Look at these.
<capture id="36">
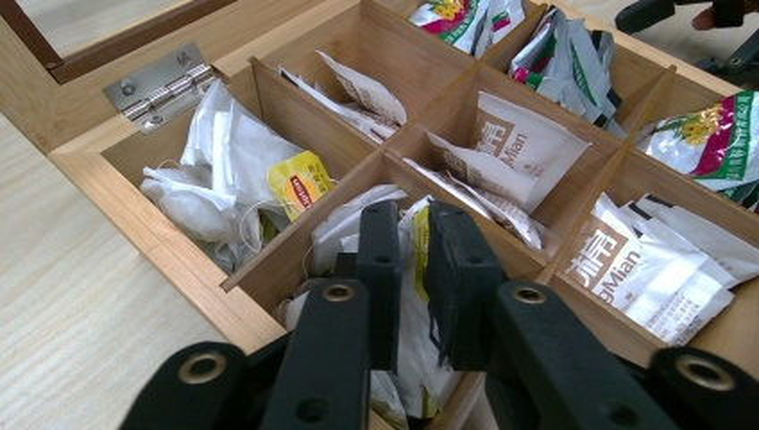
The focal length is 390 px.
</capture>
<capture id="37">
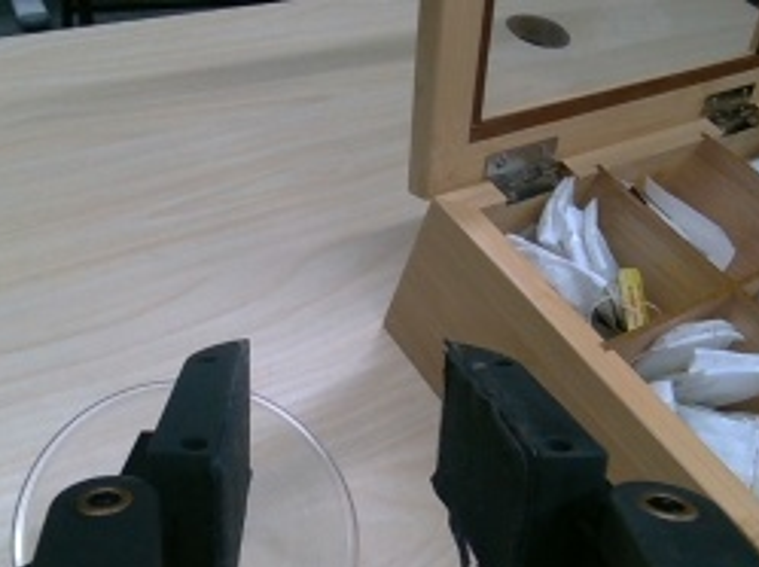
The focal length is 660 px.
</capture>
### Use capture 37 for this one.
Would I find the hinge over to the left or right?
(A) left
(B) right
(B) right

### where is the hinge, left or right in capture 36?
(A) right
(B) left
(B) left

